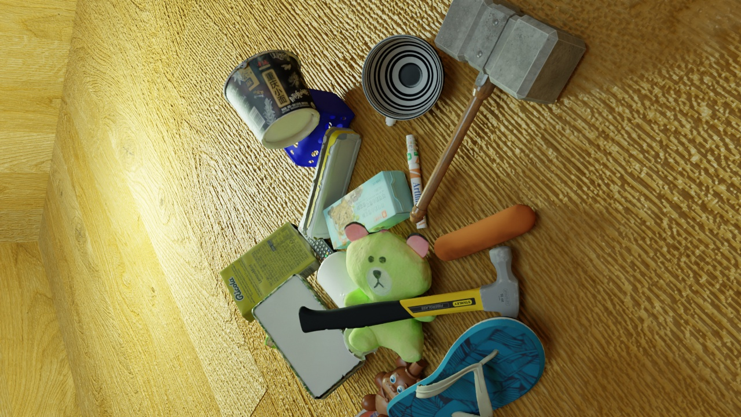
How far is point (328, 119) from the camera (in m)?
0.908
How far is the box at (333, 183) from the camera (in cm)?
94.4
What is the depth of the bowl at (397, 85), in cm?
78.7
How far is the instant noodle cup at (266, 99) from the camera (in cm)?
86.2
